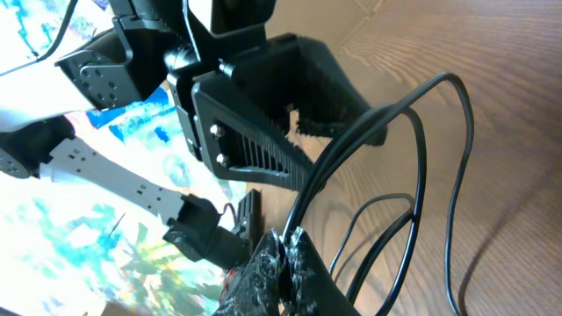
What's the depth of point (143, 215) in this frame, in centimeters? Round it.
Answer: 42 centimeters
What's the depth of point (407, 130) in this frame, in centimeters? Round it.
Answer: 41 centimeters
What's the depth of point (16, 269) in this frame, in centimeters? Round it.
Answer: 125 centimeters
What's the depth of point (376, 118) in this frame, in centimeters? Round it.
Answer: 11 centimeters
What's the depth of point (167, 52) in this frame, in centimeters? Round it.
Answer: 23 centimeters
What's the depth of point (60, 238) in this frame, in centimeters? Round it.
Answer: 121 centimeters
